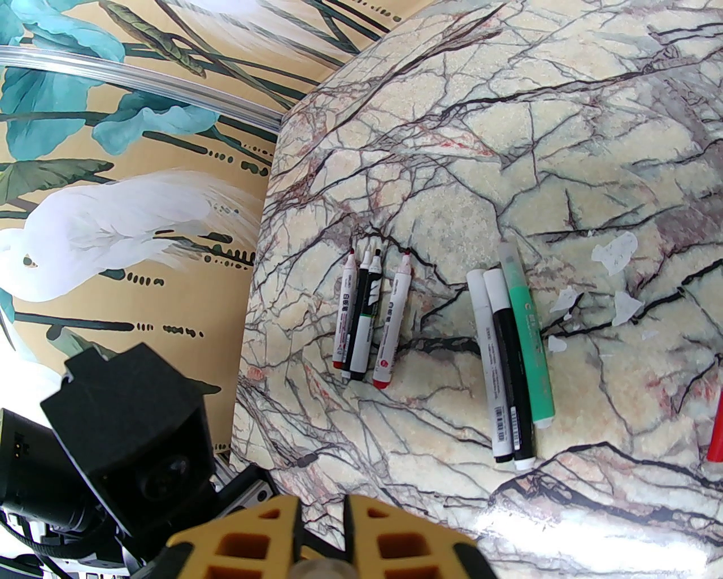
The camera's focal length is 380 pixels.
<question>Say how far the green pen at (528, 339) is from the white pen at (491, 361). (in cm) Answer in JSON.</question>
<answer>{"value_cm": 3.2}</answer>
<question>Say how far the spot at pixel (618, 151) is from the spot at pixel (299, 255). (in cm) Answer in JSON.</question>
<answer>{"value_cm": 43.1}</answer>
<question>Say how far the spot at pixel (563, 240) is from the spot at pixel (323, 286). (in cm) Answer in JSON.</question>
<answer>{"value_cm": 30.1}</answer>
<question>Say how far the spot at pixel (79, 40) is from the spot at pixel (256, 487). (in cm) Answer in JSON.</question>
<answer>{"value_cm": 80.5}</answer>
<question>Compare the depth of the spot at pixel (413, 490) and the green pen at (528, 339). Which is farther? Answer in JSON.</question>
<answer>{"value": "spot at pixel (413, 490)"}</answer>
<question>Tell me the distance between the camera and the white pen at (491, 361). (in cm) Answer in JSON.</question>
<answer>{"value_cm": 24.3}</answer>
